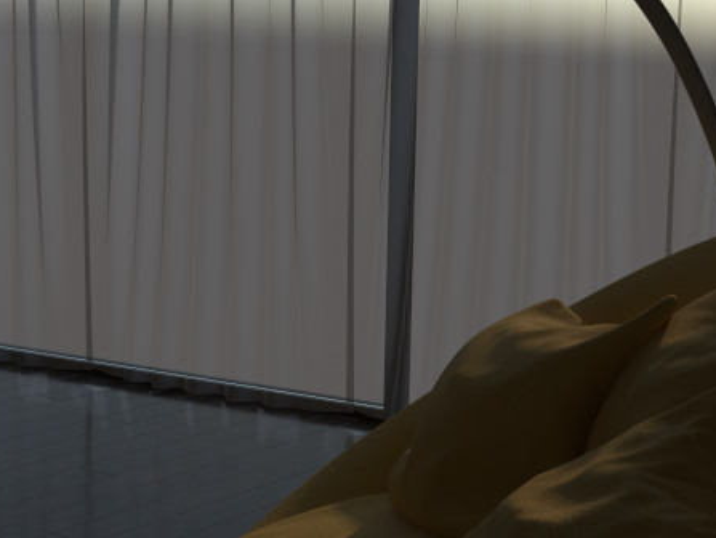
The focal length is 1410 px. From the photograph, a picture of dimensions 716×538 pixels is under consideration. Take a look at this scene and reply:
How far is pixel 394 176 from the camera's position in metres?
4.48

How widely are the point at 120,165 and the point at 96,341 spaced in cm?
65

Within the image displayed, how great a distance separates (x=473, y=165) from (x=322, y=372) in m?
0.89

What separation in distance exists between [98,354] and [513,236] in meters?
1.71

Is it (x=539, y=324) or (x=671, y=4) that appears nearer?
(x=539, y=324)

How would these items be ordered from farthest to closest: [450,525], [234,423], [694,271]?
[234,423] → [694,271] → [450,525]

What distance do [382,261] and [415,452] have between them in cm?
225

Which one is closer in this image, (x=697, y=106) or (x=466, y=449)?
(x=466, y=449)

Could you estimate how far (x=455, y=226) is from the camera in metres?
4.38

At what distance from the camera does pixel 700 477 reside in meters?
1.63

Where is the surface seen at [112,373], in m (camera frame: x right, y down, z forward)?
(-0.84, 0.37, 5.25)

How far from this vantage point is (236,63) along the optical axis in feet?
15.6

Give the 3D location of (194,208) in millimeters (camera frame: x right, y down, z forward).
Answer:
(-537, -203, 4987)

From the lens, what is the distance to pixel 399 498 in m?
2.33

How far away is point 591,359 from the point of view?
2.10 m

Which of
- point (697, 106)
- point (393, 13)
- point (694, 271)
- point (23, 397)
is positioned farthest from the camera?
point (23, 397)

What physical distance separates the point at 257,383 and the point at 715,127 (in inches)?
96.8

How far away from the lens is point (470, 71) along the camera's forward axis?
4.30 m

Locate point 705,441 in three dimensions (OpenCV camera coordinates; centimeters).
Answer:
(43, 21, 171)

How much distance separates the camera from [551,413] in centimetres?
210

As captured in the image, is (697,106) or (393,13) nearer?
(697,106)

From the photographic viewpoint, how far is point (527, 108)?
4.24 metres

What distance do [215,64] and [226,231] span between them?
557mm
